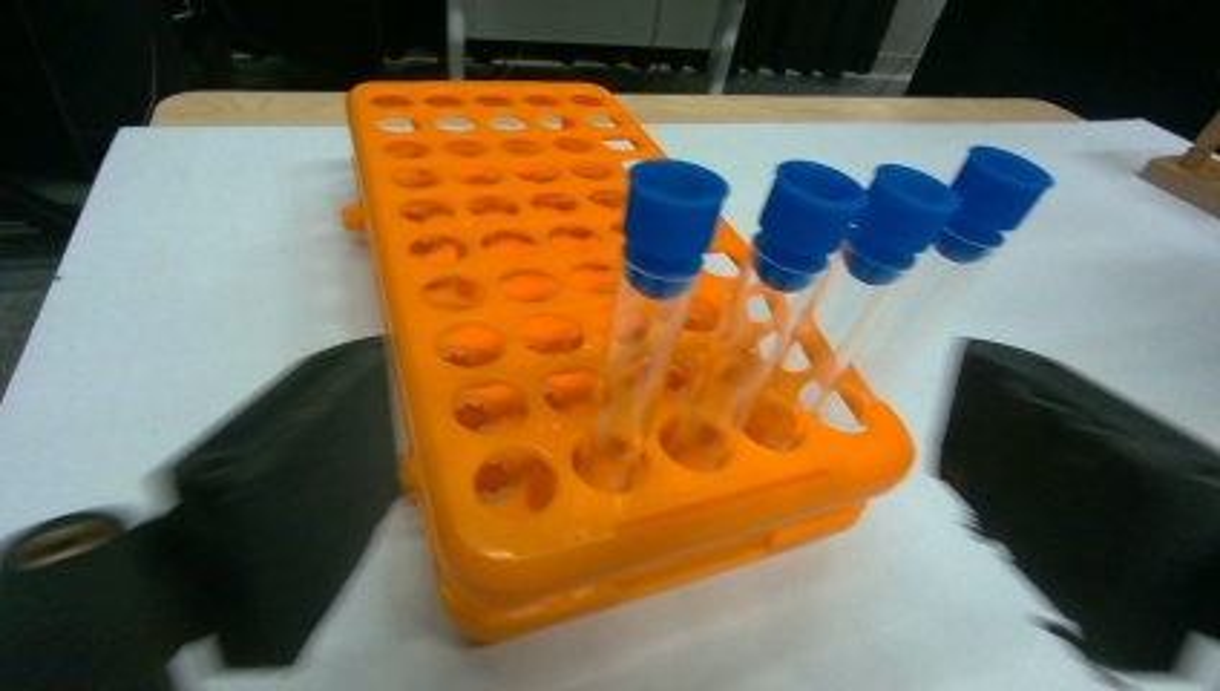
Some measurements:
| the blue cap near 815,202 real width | 14 millimeters. |
